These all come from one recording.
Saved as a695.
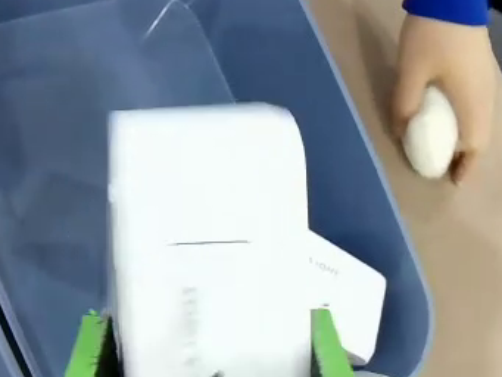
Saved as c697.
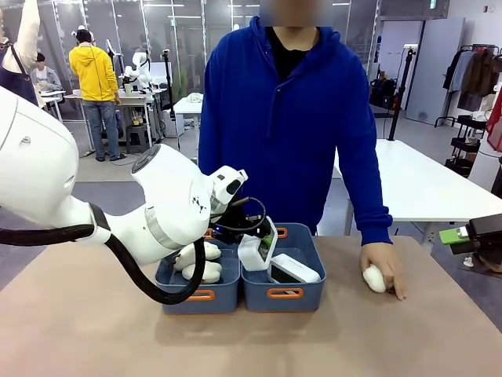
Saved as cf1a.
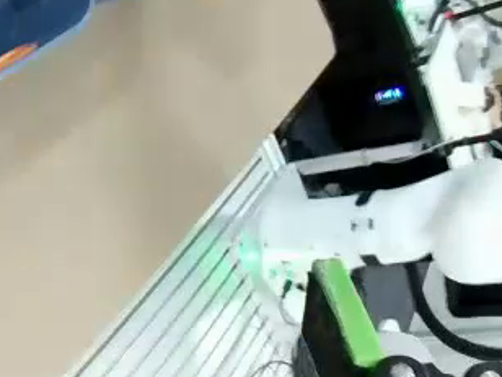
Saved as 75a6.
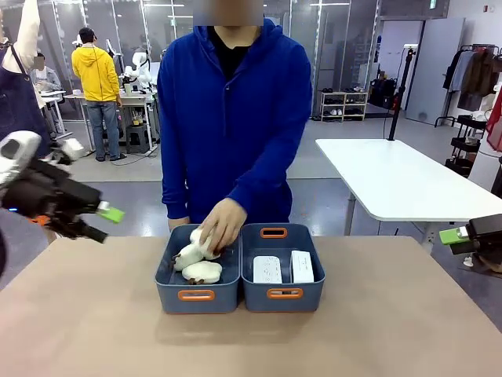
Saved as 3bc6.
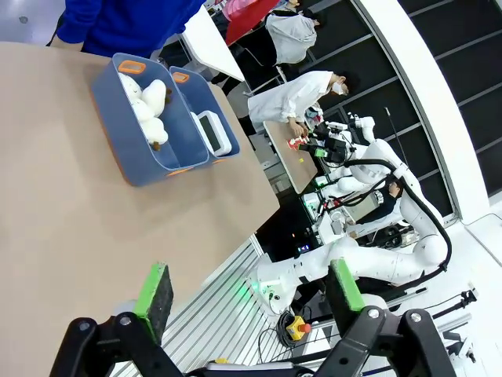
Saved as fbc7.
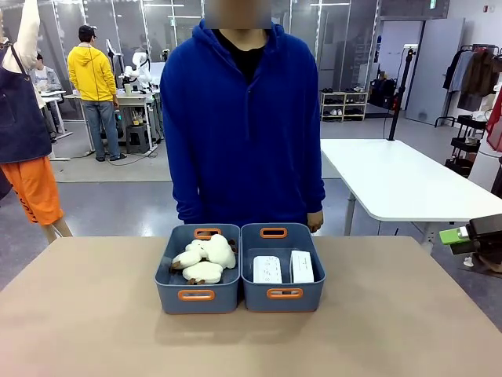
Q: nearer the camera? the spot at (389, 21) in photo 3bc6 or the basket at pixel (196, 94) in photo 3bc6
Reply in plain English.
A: The basket at pixel (196, 94) in photo 3bc6, I think.
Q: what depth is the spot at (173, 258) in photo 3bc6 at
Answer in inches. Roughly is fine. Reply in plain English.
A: Depth: 22 inches.
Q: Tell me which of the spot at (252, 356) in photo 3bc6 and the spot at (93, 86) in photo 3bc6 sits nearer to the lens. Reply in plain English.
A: The closer one is the spot at (93, 86) in photo 3bc6.
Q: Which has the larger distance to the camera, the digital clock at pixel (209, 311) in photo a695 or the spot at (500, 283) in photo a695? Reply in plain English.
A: It would be the spot at (500, 283) in photo a695.
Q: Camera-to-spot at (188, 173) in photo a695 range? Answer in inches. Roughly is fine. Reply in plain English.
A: Roughly 5 inches from the viewpoint.
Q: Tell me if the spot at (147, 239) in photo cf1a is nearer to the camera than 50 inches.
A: yes
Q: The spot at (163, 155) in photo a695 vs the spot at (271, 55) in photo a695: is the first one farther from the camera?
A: no
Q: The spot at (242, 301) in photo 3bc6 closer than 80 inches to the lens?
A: yes
